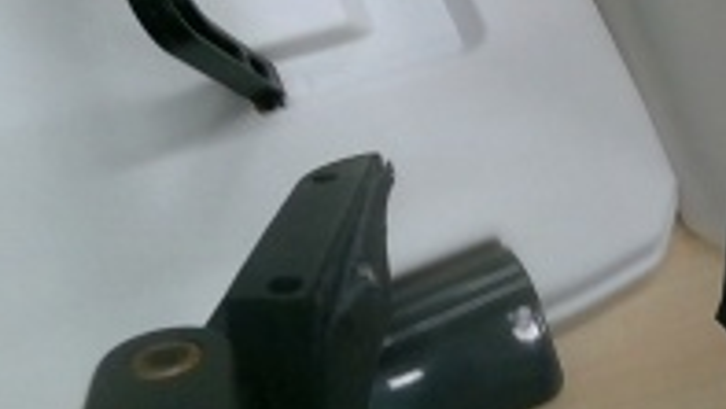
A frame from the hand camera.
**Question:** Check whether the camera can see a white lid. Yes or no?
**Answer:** yes

